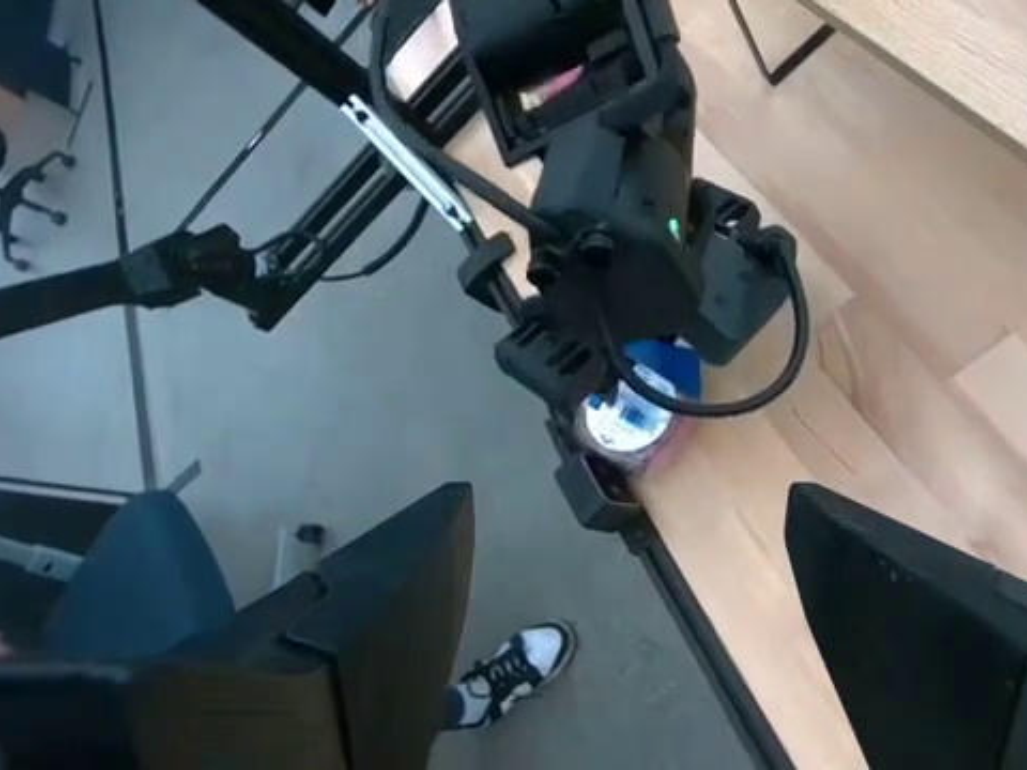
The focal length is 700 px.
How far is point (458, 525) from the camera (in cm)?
9.2
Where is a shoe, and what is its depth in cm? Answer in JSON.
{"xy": [508, 676], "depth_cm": 137.3}
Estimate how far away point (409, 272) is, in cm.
197.1
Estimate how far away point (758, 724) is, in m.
0.40
